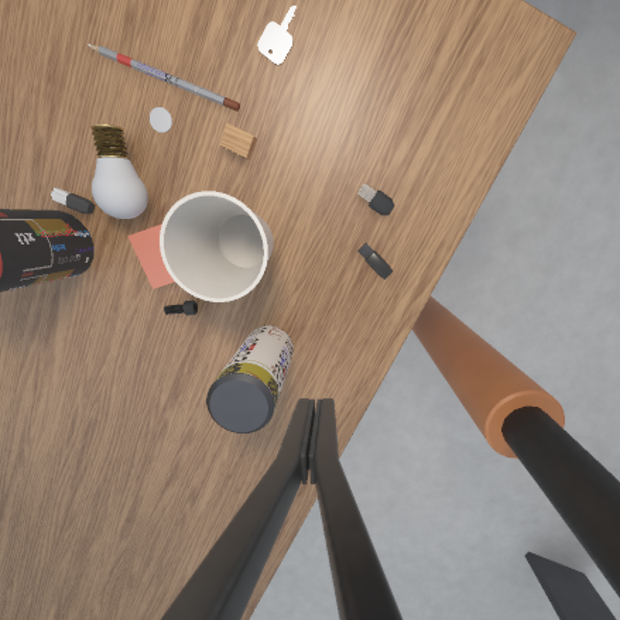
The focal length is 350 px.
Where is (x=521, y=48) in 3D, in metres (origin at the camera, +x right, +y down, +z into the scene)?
(0.186, -0.227, 0.315)

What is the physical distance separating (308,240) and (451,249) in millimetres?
146

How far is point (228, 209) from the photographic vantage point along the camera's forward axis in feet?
1.090

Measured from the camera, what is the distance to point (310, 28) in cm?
32.6

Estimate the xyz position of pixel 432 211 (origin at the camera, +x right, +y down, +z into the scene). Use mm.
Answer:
(123, -97, 353)

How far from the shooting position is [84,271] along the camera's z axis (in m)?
0.390

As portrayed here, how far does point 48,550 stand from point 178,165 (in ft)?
1.812

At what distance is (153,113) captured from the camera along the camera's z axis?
35.1cm

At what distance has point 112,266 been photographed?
0.392 metres

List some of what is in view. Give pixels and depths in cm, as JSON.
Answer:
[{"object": "block", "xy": [237, 141], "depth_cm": 33.9}, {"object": "coin", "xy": [161, 119], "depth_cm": 35.2}, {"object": "bolt", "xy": [182, 308], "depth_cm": 38.6}, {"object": "bulb", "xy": [116, 175], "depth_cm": 33.1}, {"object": "can", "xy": [252, 382], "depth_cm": 26.6}, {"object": "cup", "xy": [215, 246], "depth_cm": 36.5}]

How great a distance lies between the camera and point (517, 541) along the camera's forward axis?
60.96 inches

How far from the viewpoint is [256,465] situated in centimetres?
44.1

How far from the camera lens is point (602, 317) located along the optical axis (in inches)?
50.08
